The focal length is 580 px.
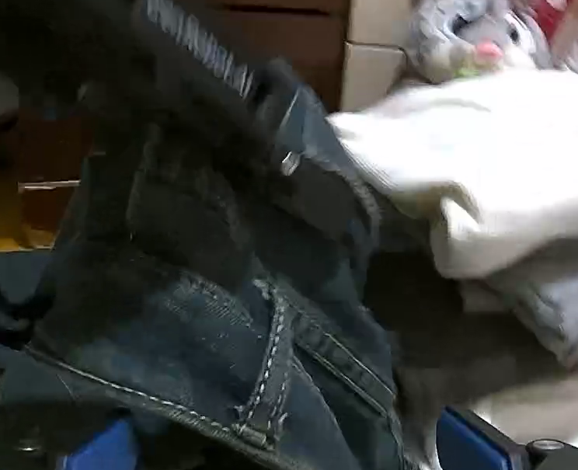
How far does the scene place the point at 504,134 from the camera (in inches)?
15.83

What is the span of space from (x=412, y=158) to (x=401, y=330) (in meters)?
0.116

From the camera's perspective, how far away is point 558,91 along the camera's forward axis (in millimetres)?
489

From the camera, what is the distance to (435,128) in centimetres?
43.9

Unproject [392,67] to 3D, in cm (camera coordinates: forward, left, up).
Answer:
(84.5, -15.5, 25.4)

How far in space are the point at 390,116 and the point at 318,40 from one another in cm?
17.6

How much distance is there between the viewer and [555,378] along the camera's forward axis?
37.3 cm

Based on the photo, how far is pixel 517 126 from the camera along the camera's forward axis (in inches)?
16.48

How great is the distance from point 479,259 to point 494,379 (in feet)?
0.320

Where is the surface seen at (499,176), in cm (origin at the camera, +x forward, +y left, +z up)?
(32.5, -12.3, 3.6)

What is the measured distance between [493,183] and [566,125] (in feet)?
0.533

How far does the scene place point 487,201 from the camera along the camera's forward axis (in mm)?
307

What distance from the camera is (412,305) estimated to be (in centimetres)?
38.7

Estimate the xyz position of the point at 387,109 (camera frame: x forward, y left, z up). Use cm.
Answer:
(49.8, -8.6, 11.2)

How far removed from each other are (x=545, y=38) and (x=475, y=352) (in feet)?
1.974

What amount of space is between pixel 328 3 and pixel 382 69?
26.5cm

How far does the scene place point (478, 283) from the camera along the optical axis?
1.171 feet

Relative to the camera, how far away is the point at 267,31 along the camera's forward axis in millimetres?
602
